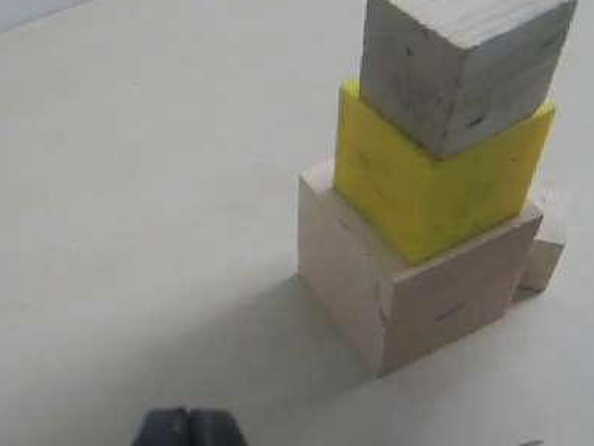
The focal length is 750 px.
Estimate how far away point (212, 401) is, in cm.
38.4
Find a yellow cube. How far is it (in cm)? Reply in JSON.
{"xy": [428, 204], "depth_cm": 29.6}
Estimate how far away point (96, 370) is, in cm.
40.2
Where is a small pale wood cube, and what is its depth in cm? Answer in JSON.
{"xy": [398, 311], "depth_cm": 33.9}
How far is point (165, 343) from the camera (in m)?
0.409
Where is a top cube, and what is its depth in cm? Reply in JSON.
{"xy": [466, 32], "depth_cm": 24.7}
